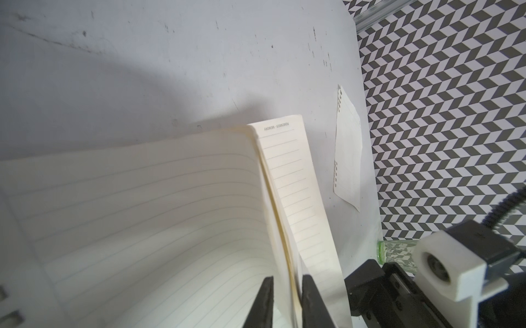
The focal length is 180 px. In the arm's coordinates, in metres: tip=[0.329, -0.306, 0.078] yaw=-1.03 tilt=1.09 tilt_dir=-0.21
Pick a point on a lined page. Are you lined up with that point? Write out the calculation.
Lined page: at (282, 134)
Going straight down, the gripper lands at: (209, 261)
Offset right in the image ~ 0.065 m
Offset up in the image ~ 0.108 m
Image right, in the arm's axes = (cos(yaw), sin(yaw)) = (cos(-1.03), sin(-1.03)) = (0.515, -0.857)
Image up, in the arm's axes = (-sin(yaw), cos(yaw)) = (0.857, 0.515)
Move = offset right * image right + offset up * image up = 0.065 * (0.515, -0.857) + 0.108 * (0.857, 0.515) = (0.126, 0.000) m
New position = tip + move = (0.329, -0.306) + (0.126, 0.000) = (0.455, -0.306) m
Distance to move = sqrt(0.126**2 + 0.000**2) = 0.126 m
Lined up (within 0.02 m)? 0.126 >= 0.02, so no
